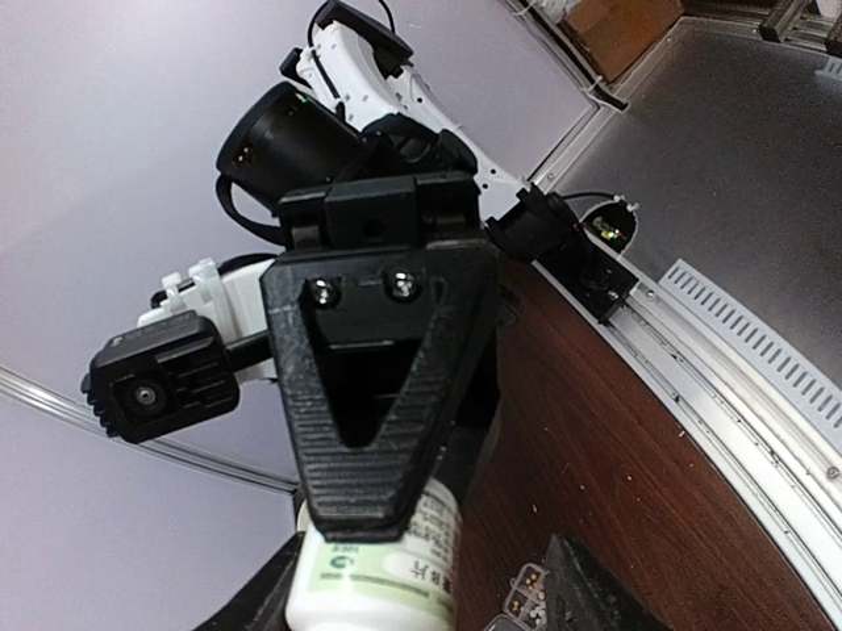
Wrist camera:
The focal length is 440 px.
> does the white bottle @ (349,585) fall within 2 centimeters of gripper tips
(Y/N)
N.
